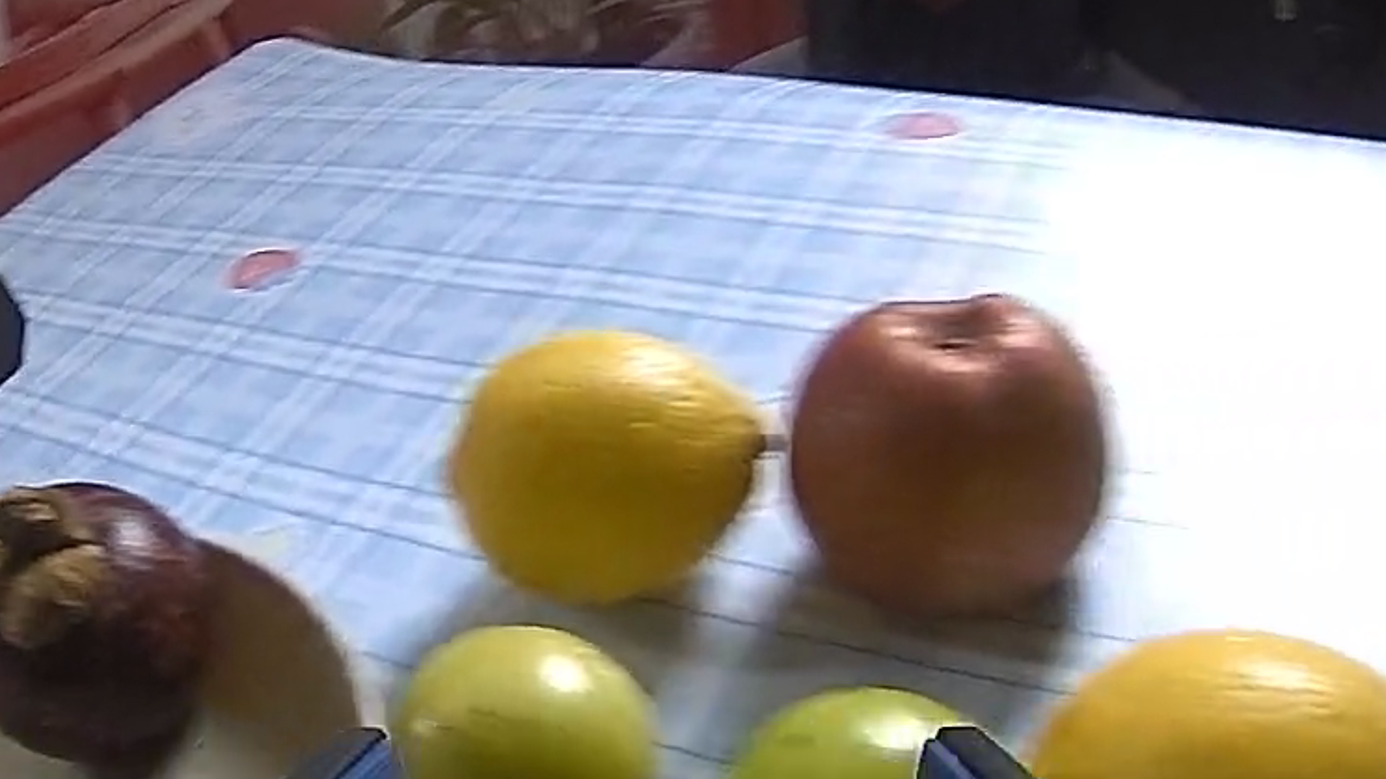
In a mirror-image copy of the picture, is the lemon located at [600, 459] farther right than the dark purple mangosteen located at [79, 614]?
no

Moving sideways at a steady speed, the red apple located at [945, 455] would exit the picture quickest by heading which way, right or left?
right

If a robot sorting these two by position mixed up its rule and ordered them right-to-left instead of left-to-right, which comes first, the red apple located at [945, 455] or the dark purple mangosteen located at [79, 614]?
the red apple

